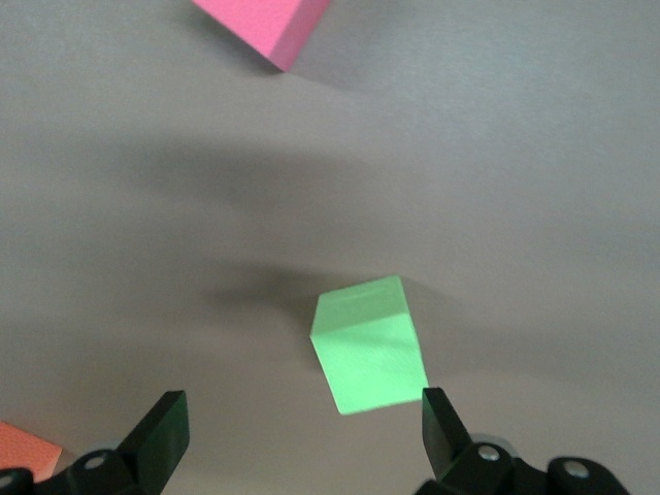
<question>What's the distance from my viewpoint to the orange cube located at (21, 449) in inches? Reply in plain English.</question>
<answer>It's roughly 13.5 inches from the lens.</answer>
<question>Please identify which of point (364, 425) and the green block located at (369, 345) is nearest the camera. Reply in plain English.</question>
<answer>The nearer one is the green block located at (369, 345).</answer>
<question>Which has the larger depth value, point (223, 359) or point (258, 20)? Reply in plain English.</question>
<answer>Point (223, 359) is deeper.</answer>
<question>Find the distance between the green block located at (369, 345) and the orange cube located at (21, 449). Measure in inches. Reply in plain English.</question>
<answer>Approximately 13.2 inches.</answer>
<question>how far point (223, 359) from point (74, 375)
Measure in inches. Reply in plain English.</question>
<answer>It comes to 5.2 inches.</answer>
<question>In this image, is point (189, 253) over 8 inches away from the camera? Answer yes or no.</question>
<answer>yes</answer>
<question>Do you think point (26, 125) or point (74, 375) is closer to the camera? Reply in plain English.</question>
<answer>Closer: point (26, 125)</answer>
